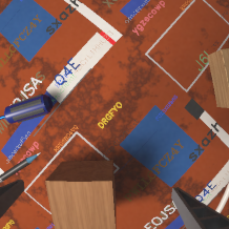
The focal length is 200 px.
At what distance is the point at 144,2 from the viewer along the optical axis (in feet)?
0.549

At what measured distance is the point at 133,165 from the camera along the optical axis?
0.592 feet

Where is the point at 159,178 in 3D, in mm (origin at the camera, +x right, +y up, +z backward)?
(42, -61, -181)

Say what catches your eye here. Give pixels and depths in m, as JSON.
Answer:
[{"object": "cube", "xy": [83, 197], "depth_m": 0.134}, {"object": "pen", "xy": [9, 172], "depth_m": 0.175}, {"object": "screwdriver", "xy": [25, 109], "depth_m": 0.160}]

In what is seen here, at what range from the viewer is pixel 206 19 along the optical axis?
16.8 centimetres

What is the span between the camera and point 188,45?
0.170 meters

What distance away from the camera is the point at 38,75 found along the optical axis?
6.86 inches

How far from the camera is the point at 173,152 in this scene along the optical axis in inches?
7.05

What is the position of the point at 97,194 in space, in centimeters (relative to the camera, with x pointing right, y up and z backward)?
(-1.2, -5.7, -13.3)

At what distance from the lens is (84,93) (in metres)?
0.175

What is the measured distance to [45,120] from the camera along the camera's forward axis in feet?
0.583
